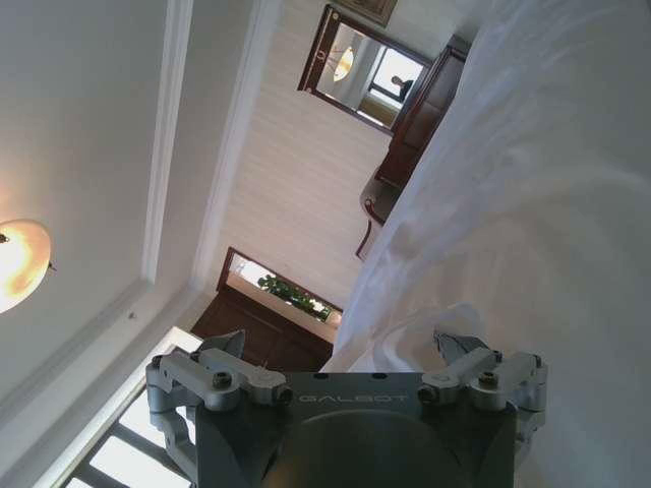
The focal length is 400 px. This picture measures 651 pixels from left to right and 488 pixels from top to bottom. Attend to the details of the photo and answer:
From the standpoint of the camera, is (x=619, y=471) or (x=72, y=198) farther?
(x=72, y=198)

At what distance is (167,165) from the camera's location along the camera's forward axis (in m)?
3.437

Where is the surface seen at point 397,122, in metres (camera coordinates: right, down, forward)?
(0.678, -1.104, 3.534)

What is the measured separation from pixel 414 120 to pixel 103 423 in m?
4.375

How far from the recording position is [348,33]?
3277mm

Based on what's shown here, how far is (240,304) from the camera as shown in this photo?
562.1 cm

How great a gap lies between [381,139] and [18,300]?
3.009 m

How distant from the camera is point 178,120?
3.220m

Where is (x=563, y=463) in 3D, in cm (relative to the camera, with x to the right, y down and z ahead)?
(15.7, 14.1, 25.6)

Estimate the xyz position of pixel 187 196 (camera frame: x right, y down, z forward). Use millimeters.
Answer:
(-1385, -520, 4141)

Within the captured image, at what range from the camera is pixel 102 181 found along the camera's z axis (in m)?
2.915

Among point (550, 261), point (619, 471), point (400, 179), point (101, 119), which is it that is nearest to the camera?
point (619, 471)

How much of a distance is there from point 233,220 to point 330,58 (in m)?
2.283

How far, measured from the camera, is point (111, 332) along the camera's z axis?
4.111 m

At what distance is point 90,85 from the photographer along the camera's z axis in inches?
92.54

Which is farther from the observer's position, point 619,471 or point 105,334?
point 105,334

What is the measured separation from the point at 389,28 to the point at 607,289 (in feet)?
11.161

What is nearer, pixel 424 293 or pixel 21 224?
pixel 424 293

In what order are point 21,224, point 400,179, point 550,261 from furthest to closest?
1. point 400,179
2. point 21,224
3. point 550,261

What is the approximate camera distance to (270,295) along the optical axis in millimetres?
5870

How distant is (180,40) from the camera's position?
276.5 cm

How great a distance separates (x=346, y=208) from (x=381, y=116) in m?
1.083

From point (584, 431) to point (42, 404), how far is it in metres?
4.400
